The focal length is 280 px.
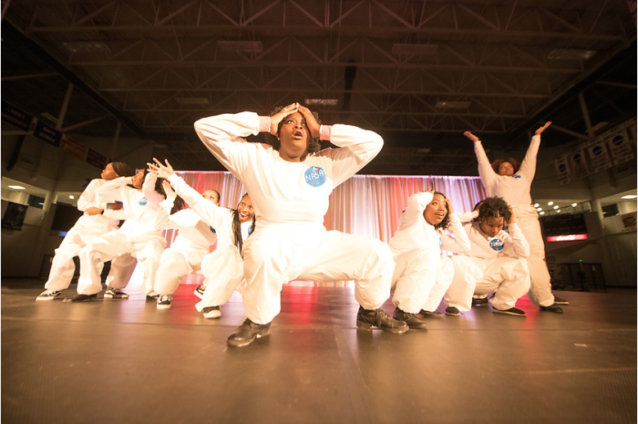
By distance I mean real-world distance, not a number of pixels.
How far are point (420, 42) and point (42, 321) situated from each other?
288 inches

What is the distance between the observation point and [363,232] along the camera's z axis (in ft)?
30.4

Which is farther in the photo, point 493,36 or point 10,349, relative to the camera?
point 493,36

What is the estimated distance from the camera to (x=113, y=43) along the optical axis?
6156 millimetres

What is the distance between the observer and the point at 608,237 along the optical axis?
8250 millimetres

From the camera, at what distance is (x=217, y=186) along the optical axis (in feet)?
32.0

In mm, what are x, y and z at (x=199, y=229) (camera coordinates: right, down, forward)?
(-1330, 195, 3115)

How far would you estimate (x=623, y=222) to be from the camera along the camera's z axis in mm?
8000

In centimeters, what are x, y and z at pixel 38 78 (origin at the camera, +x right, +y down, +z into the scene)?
(-667, -318, 666)

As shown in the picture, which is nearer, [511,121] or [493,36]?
[493,36]

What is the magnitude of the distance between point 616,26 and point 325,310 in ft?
26.1

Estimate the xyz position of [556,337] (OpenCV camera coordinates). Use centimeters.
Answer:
(126, 67, 149)

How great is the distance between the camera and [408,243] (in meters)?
2.29

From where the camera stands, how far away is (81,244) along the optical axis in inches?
125

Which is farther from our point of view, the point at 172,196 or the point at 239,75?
the point at 239,75

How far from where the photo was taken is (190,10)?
18.2 ft

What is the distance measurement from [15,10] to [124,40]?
1.71m

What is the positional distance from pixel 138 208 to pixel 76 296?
112 centimetres

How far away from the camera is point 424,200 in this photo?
7.16 ft

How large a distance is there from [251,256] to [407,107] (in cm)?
761

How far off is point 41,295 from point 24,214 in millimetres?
7000

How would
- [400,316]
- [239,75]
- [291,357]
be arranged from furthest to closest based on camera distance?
[239,75], [400,316], [291,357]

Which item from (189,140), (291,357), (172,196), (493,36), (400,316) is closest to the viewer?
(291,357)
